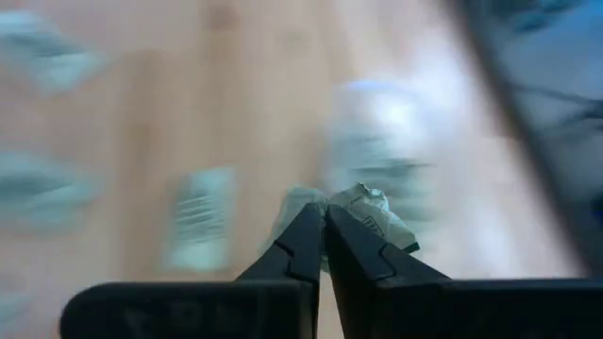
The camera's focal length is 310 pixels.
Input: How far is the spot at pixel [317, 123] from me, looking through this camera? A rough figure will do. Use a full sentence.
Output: The distance between the lens and the spot at pixel [317, 123] is 24 cm.
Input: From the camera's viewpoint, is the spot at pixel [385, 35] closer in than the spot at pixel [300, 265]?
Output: no
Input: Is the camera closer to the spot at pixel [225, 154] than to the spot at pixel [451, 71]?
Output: yes
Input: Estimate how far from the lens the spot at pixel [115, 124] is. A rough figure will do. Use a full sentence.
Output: The range from the camera to the spot at pixel [115, 124] is 18 cm.
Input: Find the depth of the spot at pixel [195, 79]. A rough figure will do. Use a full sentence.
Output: From where the picture was taken, the spot at pixel [195, 79] is about 21 cm away.
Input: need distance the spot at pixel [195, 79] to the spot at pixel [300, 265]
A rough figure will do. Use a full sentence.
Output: A string stretched from the spot at pixel [195, 79] to the spot at pixel [300, 265] would measure 18 cm.
